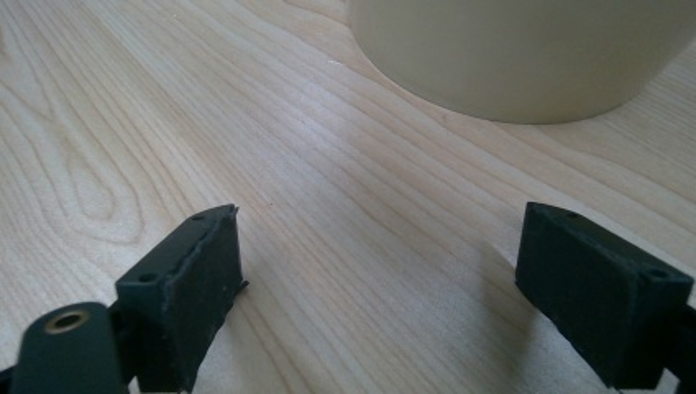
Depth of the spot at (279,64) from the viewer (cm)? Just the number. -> 14.2
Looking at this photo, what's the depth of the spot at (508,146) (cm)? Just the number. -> 12.2
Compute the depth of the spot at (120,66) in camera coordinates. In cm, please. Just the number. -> 14.2
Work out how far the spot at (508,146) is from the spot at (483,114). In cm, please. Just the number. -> 1.4
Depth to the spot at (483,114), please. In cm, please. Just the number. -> 12.5
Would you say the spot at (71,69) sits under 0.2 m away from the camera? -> yes
